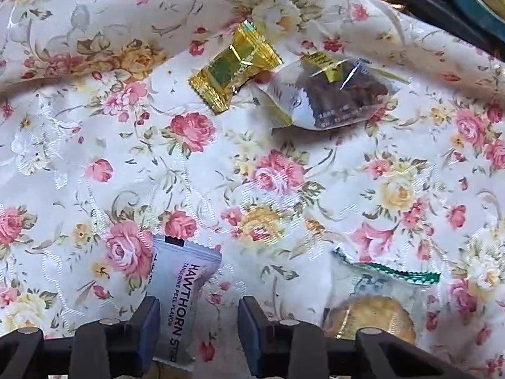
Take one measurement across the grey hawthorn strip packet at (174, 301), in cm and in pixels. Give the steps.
Physical span ≈ 6.2 cm
Edge pixels: (160, 359), (189, 242)
Span in pixels = sqrt((189 - 160)^2 + (359 - 242)^2) = 121 px
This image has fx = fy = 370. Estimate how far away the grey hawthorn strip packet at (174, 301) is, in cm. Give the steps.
Depth = focal length * physical span / span in pixels = 370 * 6.2 / 121 = 19.0 cm
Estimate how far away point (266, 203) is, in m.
0.198
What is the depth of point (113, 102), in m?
0.216
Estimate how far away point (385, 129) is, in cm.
20.4
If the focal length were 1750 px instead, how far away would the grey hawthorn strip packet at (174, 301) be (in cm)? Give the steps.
Depth = focal length * physical span / span in pixels = 1750 * 6.2 / 121 = 89.7 cm
